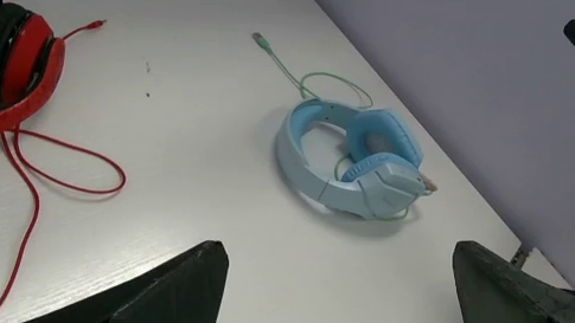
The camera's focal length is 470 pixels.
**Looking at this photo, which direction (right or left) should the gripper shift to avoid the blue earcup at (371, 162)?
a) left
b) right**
a) left

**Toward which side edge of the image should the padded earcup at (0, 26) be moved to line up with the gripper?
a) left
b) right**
b) right

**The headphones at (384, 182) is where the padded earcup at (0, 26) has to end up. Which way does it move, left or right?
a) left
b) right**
b) right

